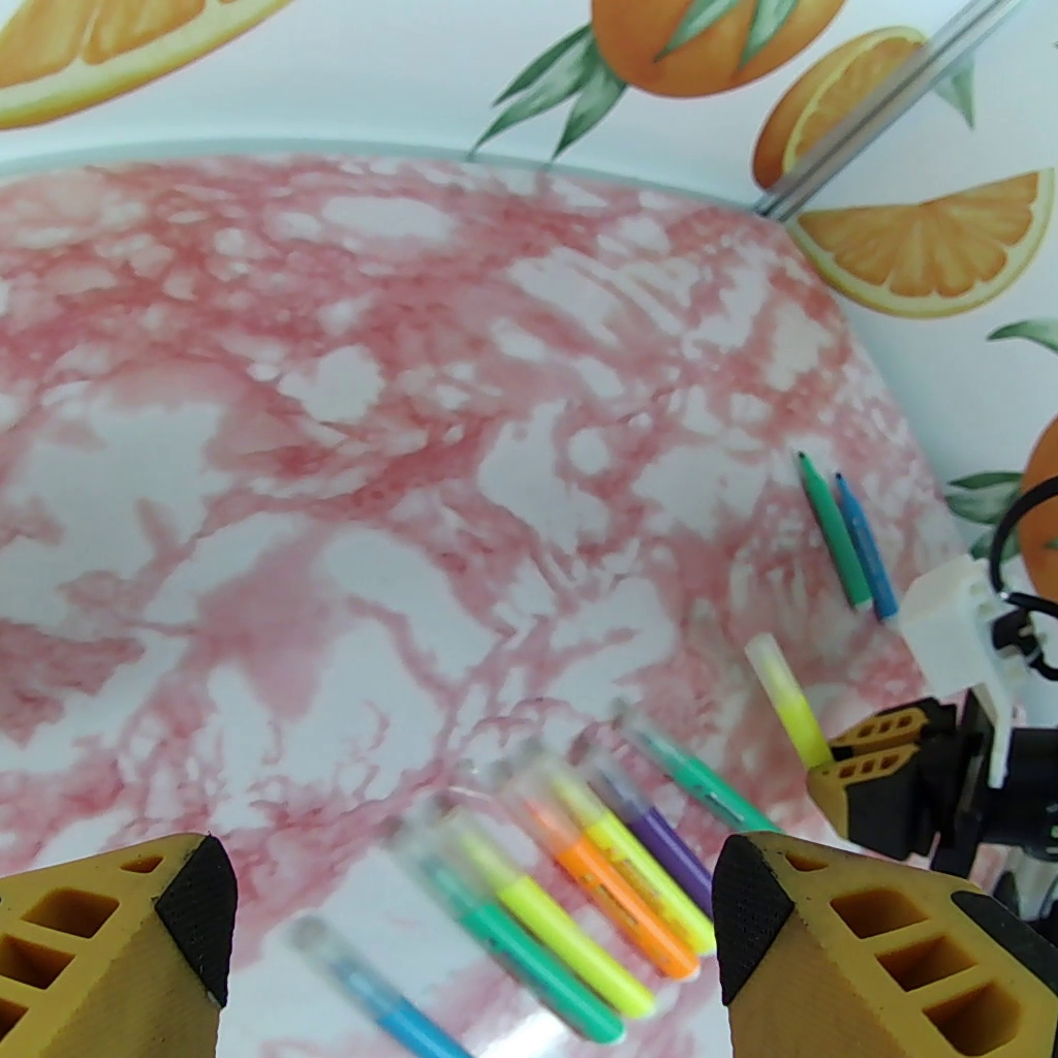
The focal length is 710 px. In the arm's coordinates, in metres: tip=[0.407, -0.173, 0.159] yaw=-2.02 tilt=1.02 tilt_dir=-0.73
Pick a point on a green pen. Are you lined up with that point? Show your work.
Green pen: at (830, 520)
Where the gripper would land if lowered vertically: (255, 856)
Offset right in the picture ≈ 0.358 m
Offset up in the picture ≈ 0.204 m
Picture right, in the arm's axes = (cos(yaw), sin(yaw)) = (cos(-2.02), sin(-2.02)) = (-0.434, -0.901)
Picture up, in the arm's axes = (-sin(yaw), cos(yaw)) = (0.901, -0.434)
Move = offset right × picture right + offset up × picture up = 0.358 × (-0.434, -0.901) + 0.204 × (0.901, -0.434) = (0.028, -0.411) m
Goal = tip + move = (0.407, -0.173) + (0.028, -0.411) = (0.435, -0.584) m
Distance to move = √(0.028² + (-0.411)²) = 0.412 m
Lined up (within 0.02 m)? 0.412 ≥ 0.02, so no
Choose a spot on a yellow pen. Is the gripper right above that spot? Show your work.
Yellow pen: at (467, 843)
Where the gripper would land if lowered vertically: (255, 856)
Offset right in the picture ≈ 0.080 m
Offset up in the picture ≈ 0.009 m
Picture right, in the arm's axes = (cos(yaw), sin(yaw)) = (cos(-2.02), sin(-2.02)) = (-0.434, -0.901)
Picture up, in the arm's axes = (-sin(yaw), cos(yaw)) = (0.901, -0.434)
Move = offset right × picture right + offset up × picture up = 0.080 × (-0.434, -0.901) + 0.009 × (0.901, -0.434) = (-0.027, -0.076) m
Goal = tip + move = (0.407, -0.173) + (-0.027, -0.076) = (0.380, -0.249) m
Distance to move = √((-0.027)² + (-0.076)²) = 0.081 m
Lined up (within 0.02 m)? 0.081 ≥ 0.02, so no
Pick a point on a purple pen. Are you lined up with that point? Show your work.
Purple pen: at (609, 780)
Where the gripper would land if lowered vertically: (255, 856)
Offset right in the picture ≈ 0.147 m
Offset up in the picture ≈ 0.034 m
Picture right, in the arm's axes = (cos(yaw), sin(yaw)) = (cos(-2.02), sin(-2.02)) = (-0.434, -0.901)
Picture up, in the arm's axes = (-sin(yaw), cos(yaw)) = (0.901, -0.434)
Move = offset right × picture right + offset up × picture up = 0.147 × (-0.434, -0.901) + 0.034 × (0.901, -0.434) = (-0.033, -0.147) m
Goal = tip + move = (0.407, -0.173) + (-0.033, -0.147) = (0.374, -0.320) m
Distance to move = √((-0.033)² + (-0.147)²) = 0.151 m
Lined up (within 0.02 m)? 0.151 ≥ 0.02, so no
